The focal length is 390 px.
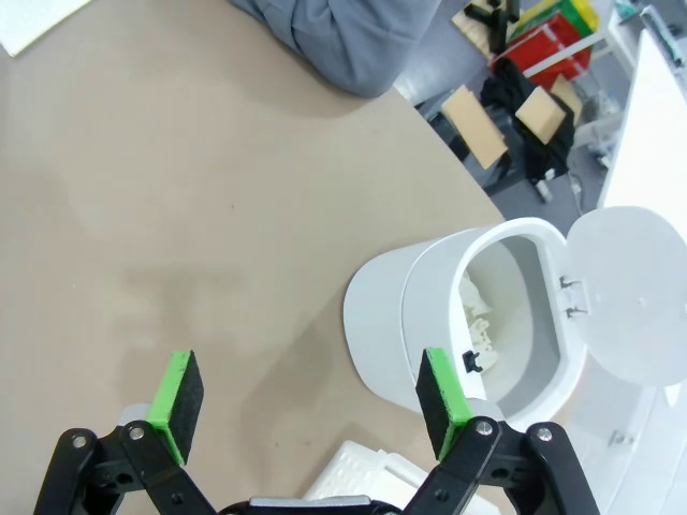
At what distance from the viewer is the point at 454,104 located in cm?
102.5

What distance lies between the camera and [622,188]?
558 mm

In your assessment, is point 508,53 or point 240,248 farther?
point 508,53

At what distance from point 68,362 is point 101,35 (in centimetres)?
26.4

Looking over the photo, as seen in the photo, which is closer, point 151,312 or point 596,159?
point 151,312

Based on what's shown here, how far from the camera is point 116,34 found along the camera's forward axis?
24.9 centimetres

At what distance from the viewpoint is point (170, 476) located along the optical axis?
0.246 ft

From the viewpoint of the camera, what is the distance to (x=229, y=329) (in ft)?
0.90

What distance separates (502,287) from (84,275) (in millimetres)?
321

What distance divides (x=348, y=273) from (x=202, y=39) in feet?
0.79

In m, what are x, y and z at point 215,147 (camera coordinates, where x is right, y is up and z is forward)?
(-0.100, 0.092, 0.280)

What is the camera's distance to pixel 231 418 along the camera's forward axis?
0.27 m

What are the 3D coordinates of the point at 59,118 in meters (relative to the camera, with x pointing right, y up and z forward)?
(-0.220, 0.115, 0.228)

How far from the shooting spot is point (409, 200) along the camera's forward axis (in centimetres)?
34.9

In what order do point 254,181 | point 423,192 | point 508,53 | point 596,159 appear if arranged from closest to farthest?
point 254,181
point 423,192
point 508,53
point 596,159

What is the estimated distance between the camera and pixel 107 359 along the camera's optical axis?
235 millimetres

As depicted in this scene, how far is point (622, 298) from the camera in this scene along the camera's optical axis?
19.5cm

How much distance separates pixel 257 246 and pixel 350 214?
0.08 m

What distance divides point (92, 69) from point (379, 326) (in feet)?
0.99

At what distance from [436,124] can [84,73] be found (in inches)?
36.22

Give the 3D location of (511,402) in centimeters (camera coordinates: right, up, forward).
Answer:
(11.9, -9.7, 25.0)

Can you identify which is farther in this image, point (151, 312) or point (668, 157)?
point (668, 157)

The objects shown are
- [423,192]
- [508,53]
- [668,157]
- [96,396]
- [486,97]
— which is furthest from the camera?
[508,53]
